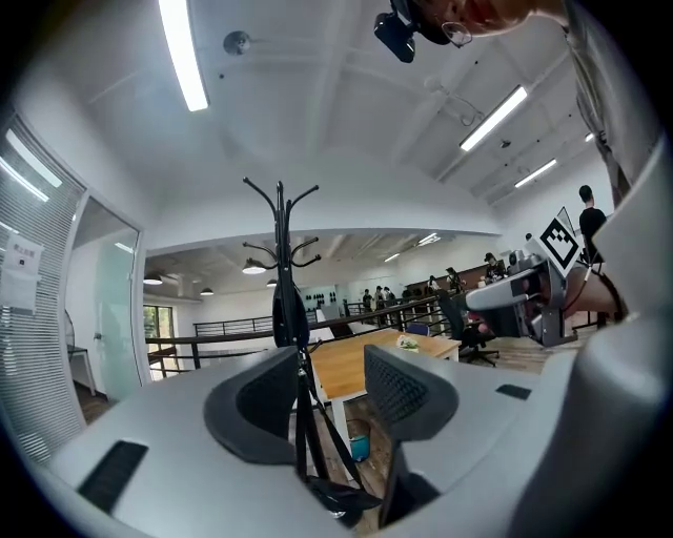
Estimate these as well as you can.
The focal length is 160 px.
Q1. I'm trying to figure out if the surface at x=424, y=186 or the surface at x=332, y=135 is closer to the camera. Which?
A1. surface at x=332, y=135

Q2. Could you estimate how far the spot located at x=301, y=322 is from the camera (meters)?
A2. 0.58

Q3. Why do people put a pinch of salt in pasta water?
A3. It seasons the pasta as it cooks.

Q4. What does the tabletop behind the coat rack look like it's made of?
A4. It looks like light brown wood or a wood-look laminate.

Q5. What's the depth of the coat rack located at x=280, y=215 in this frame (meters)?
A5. 0.59

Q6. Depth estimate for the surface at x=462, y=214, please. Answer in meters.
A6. 2.98

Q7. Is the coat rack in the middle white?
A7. No, it's black.

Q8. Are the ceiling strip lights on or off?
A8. They're on.

